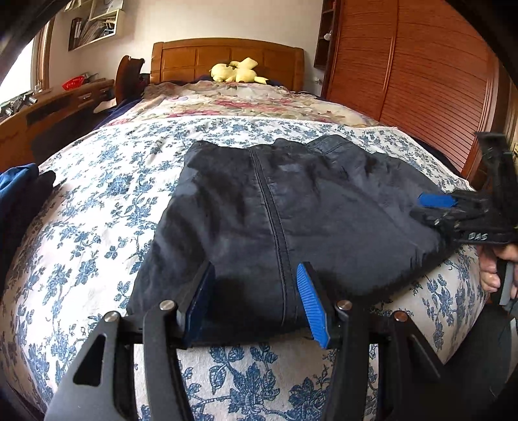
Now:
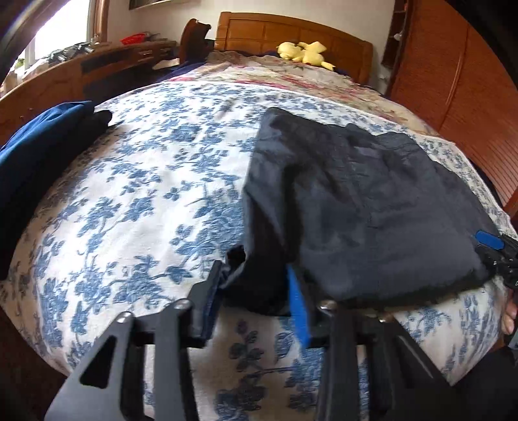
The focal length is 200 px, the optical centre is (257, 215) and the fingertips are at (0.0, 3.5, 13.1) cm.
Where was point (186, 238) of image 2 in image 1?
[126, 293]
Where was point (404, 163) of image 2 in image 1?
[334, 167]
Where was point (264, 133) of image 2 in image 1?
[183, 175]
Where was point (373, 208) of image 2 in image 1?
[288, 230]
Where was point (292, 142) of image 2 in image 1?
[207, 180]
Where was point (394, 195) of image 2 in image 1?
[316, 208]
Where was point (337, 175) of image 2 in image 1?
[253, 203]
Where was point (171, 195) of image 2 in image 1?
[110, 254]
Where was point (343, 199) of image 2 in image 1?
[257, 228]
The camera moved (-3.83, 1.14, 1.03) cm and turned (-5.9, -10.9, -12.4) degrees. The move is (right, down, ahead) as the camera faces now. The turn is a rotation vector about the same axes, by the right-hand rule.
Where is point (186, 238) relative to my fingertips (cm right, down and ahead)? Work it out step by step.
Same point in image 1: (126, 293)
Lens distortion: too large to triangulate
Depth by eye: about 14.2 cm
Right of the camera: about -5.3 cm
Down from the camera: about 1.7 cm
Offset = (right, down, depth) - fingertips = (-5.3, 1.7, 14.2) - (0.0, 3.5, 13.1) = (-5.3, -1.8, 1.1) cm
Between the fingers? no
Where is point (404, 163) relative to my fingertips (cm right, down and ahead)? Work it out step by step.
Same point in image 1: (334, 167)
Lens distortion: too large to triangulate
Depth by eye: about 22.1 cm
Right of the camera: about 21.1 cm
Down from the camera: about -7.5 cm
Offset = (right, down, depth) - fingertips = (21.1, -7.5, 22.1) - (0.0, 3.5, 13.1) = (21.1, -11.0, 9.0) cm
Between the fingers? no
